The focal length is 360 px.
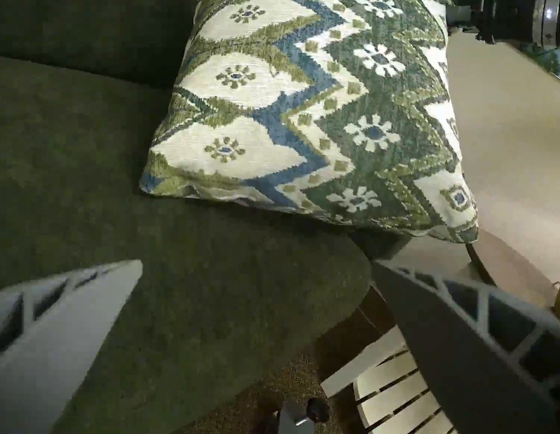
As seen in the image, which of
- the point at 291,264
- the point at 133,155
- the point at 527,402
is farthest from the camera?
the point at 291,264

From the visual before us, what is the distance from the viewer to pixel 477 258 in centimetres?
83.9

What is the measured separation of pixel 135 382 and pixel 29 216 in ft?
0.594

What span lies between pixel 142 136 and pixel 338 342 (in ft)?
3.495

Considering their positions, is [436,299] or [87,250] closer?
[436,299]

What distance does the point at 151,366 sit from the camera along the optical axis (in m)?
0.320

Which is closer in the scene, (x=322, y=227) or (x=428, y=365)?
(x=428, y=365)

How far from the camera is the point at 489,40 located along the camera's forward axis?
49.9cm

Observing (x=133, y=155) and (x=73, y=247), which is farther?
(x=133, y=155)

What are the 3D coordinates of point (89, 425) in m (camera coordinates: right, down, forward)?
(-0.147, 0.168, 0.268)

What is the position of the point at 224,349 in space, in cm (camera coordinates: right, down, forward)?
(-5.8, 14.3, 39.3)

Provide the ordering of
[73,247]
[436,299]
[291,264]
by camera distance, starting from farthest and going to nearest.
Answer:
[291,264] > [73,247] > [436,299]

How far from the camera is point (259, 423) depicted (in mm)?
925

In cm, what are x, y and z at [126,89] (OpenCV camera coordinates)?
(-27.8, -22.8, 61.3)

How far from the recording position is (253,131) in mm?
406

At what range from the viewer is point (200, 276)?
1.330 ft

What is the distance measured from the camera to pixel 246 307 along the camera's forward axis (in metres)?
0.431

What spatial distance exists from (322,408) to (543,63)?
1.376 m

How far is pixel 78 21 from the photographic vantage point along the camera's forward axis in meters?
0.529

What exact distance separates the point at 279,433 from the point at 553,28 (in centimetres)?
92.0

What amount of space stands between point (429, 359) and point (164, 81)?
0.772m

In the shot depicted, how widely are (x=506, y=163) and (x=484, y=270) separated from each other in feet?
2.477

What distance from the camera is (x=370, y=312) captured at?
1.565m
